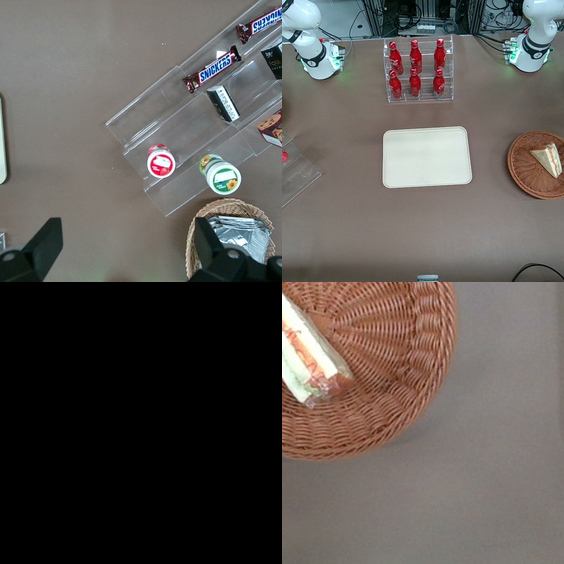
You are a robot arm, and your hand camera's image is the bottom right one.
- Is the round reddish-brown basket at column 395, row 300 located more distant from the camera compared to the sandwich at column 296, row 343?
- yes
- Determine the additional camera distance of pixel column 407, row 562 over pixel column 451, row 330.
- around 14.1 centimeters
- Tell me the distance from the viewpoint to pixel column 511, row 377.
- around 61.9 centimeters
